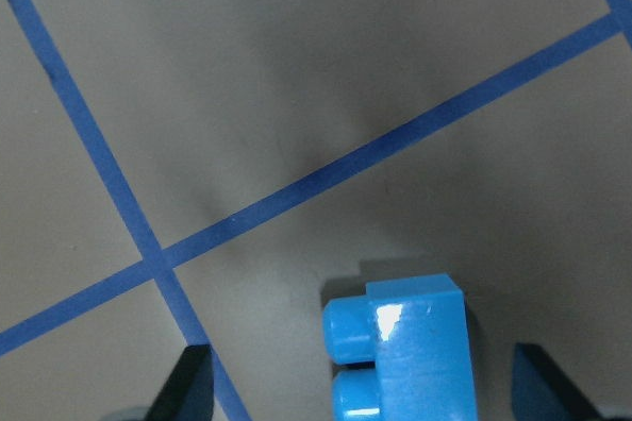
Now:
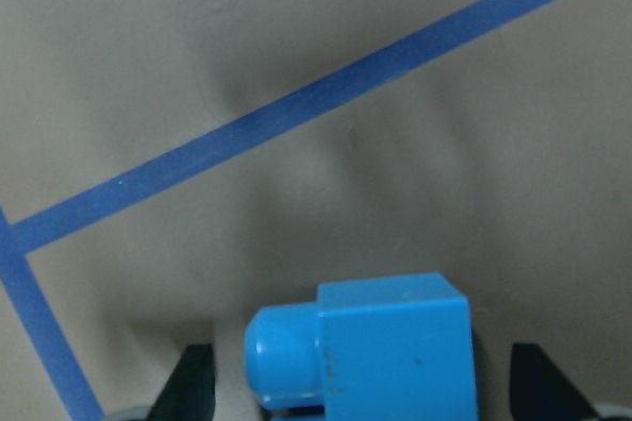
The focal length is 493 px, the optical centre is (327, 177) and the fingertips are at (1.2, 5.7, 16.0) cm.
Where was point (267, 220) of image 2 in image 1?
[329, 241]
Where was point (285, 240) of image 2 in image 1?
[342, 254]
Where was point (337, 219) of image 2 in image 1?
[376, 239]
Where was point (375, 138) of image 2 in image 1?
[399, 185]
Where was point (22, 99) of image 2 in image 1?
[168, 167]
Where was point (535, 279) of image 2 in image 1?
[513, 276]
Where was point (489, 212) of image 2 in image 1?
[479, 231]
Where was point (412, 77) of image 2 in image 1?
[424, 142]
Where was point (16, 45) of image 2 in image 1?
[164, 131]
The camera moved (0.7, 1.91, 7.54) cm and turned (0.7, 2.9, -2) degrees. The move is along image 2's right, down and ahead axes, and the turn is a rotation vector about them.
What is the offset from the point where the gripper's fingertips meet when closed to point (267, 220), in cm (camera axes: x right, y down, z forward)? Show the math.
Match in image 1: (329, 241)
Lens distortion: small
Without the rotation = (329, 241) rotated by (-0.7, -2.9, 2) degrees = (302, 247)
Shift in x = 302 − 267 = 35 px
Pixels from centre = 302 − 327 = -25 px
Depth = (focal length × move right − pixels from centre × move ahead) / shift = (493 × 0.7 − (-25) × 7.54) / 35 = (345.1 − (-188.5)) / 35 = 533.6 / 35 = 15.2 cm
Right of the camera = (x − centre x) × depth / focal length = (267 − 327) × 15.2 / 493 = -1.8 cm
Down from the camera = (y − centre y) × depth / focal length = (220 − 177) × 15.2 / 493 = 1.3 cm
Offset = (right, down, depth) − fingertips = (-1.8, 1.3, 15.2) − (1.2, 5.7, 16.0) = (-3.0, -4.4, -0.8) cm
Between the fingers? no
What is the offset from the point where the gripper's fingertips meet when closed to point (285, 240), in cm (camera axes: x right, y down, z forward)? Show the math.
Match in image 1: (342, 254)
Lens distortion: small
Without the rotation = (342, 254) rotated by (-0.7, -2.9, 2) degrees = (314, 260)
Shift in x = 314 − 285 = 29 px
Pixels from centre = 314 − 327 = -13 px
Depth = (focal length × move right − pixels from centre × move ahead) / shift = (493 × 0.7 − (-13) × 7.54) / 29 = (345.1 − (-98.02)) / 29 = 443.12 / 29 = 15.3 cm
Right of the camera = (x − centre x) × depth / focal length = (285 − 327) × 15.3 / 493 = -1.3 cm
Down from the camera = (y − centre y) × depth / focal length = (240 − 177) × 15.3 / 493 = 2.0 cm
Offset = (right, down, depth) − fingertips = (-1.3, 2.0, 15.3) − (1.2, 5.7, 16.0) = (-2.5, -3.7, -0.7) cm
Between the fingers? no
